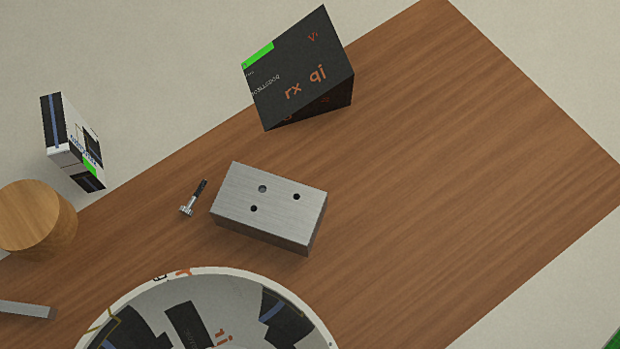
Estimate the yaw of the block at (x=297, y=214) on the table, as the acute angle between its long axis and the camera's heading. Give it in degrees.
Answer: 69°.
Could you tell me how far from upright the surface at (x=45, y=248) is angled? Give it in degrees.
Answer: 0°.
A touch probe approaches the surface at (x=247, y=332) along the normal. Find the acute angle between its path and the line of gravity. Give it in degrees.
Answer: 49°.
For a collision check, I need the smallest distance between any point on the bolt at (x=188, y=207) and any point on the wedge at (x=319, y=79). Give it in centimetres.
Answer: 6.7cm.
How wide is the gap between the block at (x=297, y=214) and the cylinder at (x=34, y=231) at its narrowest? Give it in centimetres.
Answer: 11.2cm.
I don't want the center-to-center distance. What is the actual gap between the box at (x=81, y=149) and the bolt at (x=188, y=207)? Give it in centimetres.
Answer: 6.7cm.
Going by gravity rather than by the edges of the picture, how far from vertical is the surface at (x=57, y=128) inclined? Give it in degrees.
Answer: 90°.
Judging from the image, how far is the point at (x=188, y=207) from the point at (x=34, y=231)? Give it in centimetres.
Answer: 11.3cm.
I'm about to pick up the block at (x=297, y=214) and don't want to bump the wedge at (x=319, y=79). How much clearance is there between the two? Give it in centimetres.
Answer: 4.6cm.
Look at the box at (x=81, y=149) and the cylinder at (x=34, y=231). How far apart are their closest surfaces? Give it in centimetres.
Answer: 1.5cm.
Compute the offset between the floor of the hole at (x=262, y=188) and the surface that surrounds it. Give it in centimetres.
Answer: 0.6cm.
